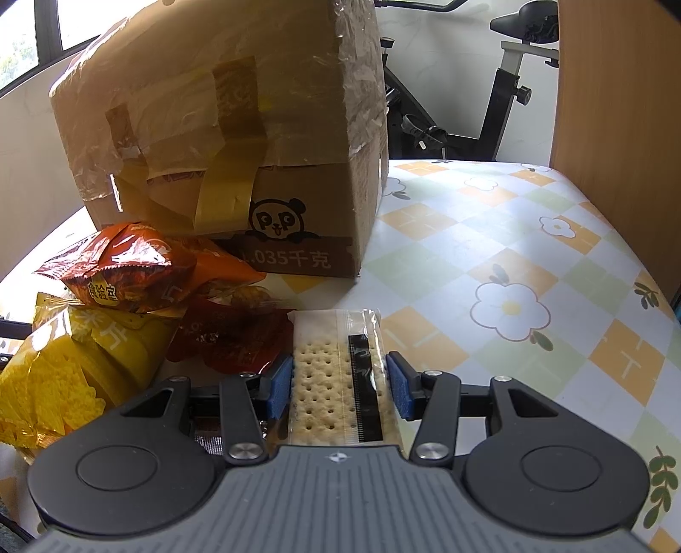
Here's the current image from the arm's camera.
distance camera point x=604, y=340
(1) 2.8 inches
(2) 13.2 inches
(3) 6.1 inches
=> 3
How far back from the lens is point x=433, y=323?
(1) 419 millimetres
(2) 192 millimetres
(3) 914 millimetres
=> 2
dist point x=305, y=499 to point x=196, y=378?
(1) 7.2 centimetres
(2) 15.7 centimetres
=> 2
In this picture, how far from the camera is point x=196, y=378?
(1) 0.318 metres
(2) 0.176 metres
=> 2
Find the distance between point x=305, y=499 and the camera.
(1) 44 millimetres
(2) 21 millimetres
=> 1
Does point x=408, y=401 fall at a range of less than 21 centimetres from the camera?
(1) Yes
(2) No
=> 1
